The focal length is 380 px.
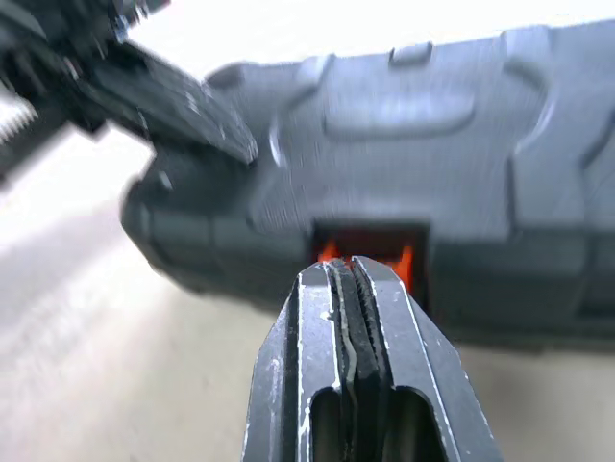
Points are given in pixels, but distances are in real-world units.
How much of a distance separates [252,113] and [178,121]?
0.117 feet

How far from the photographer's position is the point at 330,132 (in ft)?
0.469

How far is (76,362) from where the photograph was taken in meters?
0.191

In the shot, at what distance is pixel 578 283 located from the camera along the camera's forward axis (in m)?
0.094

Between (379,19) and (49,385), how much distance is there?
348 mm

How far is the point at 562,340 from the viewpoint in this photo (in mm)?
110

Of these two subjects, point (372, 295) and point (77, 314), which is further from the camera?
point (77, 314)

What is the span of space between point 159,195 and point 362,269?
0.105 metres

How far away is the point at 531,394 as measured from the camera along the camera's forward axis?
114mm

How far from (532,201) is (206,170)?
11.5 cm

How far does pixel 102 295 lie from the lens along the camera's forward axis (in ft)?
0.706

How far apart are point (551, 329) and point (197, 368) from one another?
0.138 meters

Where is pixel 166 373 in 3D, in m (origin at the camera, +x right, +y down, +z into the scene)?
(-0.062, 0.064, 0.172)

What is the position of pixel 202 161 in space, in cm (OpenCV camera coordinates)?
(-4.2, -3.0, 15.7)

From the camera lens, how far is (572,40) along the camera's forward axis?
128 millimetres

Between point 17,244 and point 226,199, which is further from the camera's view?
point 17,244

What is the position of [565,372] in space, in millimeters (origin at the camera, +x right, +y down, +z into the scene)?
(81, 43, 116)

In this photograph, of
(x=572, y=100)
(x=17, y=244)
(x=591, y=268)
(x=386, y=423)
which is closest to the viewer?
(x=386, y=423)

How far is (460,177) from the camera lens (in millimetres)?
111

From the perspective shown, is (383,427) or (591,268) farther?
(591,268)

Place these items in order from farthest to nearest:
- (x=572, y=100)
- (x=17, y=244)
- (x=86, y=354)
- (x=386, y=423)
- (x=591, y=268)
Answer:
(x=17, y=244) > (x=86, y=354) > (x=572, y=100) > (x=591, y=268) > (x=386, y=423)

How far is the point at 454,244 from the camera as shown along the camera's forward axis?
4.00 inches

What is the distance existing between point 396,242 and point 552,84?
73 millimetres
